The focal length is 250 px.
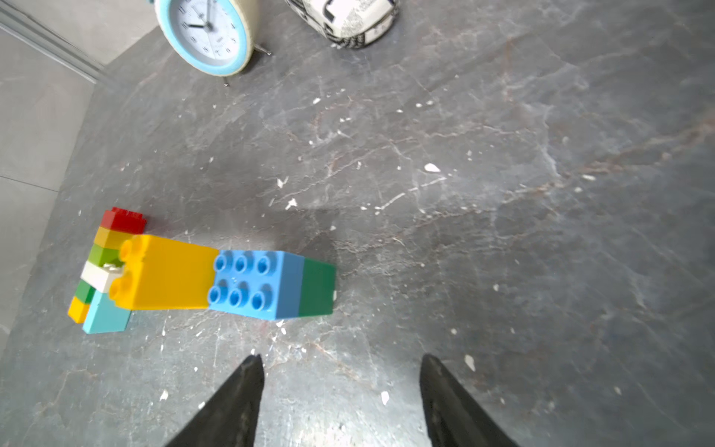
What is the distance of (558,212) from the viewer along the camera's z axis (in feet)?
0.414

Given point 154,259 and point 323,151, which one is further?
point 323,151

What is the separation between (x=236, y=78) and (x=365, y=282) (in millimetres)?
270

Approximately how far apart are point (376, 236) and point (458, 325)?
2.65 inches

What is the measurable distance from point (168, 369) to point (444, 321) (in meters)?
0.244

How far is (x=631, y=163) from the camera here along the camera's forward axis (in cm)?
11.8

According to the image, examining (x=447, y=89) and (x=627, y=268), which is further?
(x=447, y=89)

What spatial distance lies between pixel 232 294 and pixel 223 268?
0.016m

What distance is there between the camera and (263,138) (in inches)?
9.59

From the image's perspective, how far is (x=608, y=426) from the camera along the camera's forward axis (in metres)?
0.102

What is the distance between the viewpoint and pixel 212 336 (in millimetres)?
213

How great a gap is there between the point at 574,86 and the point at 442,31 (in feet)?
0.302

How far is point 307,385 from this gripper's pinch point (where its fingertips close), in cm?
8.8

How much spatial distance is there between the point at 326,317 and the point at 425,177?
0.109 metres

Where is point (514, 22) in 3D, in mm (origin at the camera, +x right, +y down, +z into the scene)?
(109, -119, 159)

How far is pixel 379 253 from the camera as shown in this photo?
0.538 ft

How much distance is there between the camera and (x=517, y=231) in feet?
0.434

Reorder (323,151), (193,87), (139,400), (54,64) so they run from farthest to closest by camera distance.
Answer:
(54,64) → (193,87) → (139,400) → (323,151)

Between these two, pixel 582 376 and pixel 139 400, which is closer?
pixel 582 376

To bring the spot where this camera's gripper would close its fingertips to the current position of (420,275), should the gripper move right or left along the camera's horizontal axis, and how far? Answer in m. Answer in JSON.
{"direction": "right", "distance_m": 0.045}

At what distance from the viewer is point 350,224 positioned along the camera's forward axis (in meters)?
0.179

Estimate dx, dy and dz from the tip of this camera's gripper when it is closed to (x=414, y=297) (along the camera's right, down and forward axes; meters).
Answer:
(0.041, -0.010, 0.053)

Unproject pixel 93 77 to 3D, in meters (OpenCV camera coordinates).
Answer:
(-0.590, -0.322, 0.589)

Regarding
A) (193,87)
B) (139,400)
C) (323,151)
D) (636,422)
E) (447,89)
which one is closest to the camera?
(636,422)

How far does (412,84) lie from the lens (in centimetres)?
18.2

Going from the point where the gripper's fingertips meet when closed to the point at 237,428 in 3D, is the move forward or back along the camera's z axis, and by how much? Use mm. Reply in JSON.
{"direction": "back", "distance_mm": 20}

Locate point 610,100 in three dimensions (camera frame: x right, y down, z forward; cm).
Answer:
(13.6, -5.9, 12.7)
